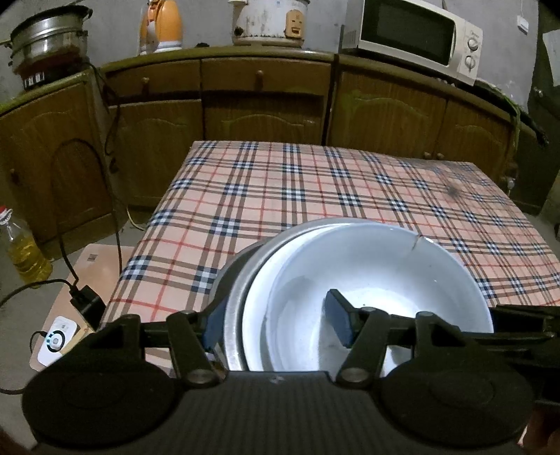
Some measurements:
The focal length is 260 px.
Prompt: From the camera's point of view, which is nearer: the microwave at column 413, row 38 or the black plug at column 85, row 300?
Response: The black plug.

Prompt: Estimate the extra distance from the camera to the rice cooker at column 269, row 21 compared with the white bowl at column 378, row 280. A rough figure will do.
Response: 46 centimetres.

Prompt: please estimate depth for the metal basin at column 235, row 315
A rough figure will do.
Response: 12 centimetres.

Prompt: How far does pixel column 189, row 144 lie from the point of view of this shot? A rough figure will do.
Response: 78 centimetres.

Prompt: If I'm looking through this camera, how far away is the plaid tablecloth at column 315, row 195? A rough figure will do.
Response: 46 centimetres.

